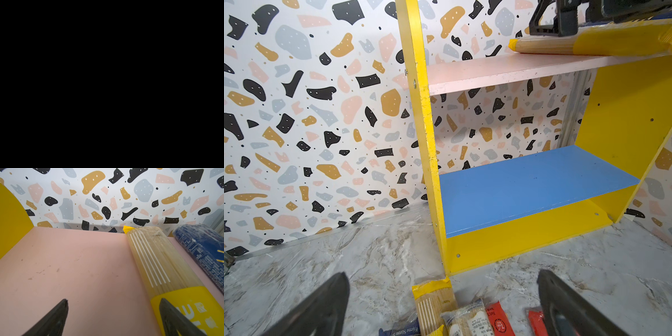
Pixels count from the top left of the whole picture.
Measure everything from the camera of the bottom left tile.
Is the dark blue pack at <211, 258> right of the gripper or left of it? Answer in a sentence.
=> In this image, the dark blue pack at <211, 258> sits on the gripper's right.
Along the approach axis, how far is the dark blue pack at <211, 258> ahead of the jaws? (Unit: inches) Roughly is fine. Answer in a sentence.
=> Depth-wise, along the approach, the dark blue pack at <211, 258> lies in front of the fingers by 3 inches.
